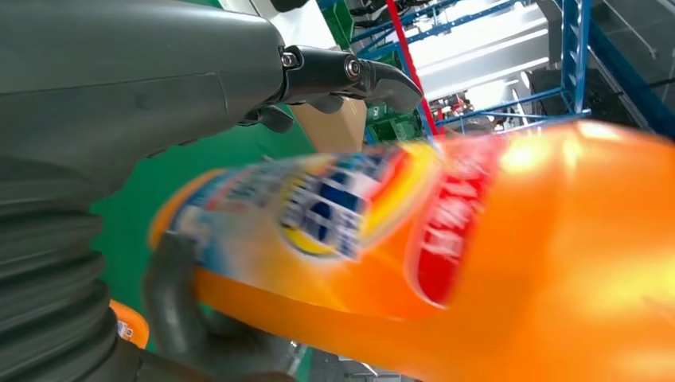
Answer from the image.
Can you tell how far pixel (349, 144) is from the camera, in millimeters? 906 mm.
